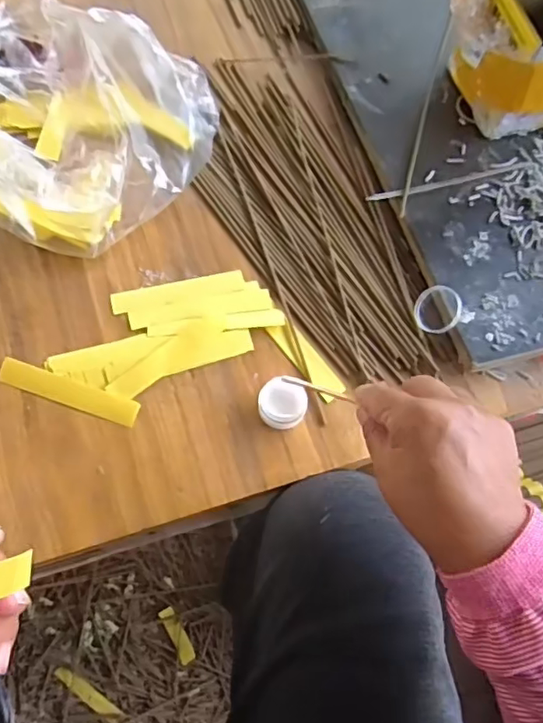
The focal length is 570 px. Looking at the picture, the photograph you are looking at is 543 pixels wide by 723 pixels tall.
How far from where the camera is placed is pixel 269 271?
19.58 inches

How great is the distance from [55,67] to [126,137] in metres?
0.13

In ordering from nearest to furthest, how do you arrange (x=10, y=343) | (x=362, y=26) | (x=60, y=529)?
(x=60, y=529), (x=10, y=343), (x=362, y=26)

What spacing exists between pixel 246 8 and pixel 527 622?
2.070 feet

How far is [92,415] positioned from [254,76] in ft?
1.25

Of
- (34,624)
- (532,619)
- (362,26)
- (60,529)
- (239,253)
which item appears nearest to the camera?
(532,619)

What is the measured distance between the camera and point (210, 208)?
52.5 centimetres

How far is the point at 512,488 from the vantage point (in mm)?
286

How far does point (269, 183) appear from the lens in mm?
533

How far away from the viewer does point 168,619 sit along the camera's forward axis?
2.457 ft

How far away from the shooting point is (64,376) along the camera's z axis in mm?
444

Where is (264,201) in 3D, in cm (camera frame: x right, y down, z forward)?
(-0.7, -13.9, 52.6)

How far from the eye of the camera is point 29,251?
49.6cm

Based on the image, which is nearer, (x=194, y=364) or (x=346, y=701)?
(x=346, y=701)

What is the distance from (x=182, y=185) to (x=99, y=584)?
550 millimetres

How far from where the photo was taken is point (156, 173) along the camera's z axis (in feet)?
1.65

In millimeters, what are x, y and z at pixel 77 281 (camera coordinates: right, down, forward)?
(-164, -65, 487)

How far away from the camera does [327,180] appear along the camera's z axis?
1.749ft

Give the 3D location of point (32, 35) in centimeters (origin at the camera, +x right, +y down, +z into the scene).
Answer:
(-22.6, -30.3, 57.0)

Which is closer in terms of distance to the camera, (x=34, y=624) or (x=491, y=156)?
(x=491, y=156)

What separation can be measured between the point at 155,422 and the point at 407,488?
0.22 m

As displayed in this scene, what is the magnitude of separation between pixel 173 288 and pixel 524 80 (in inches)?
13.35
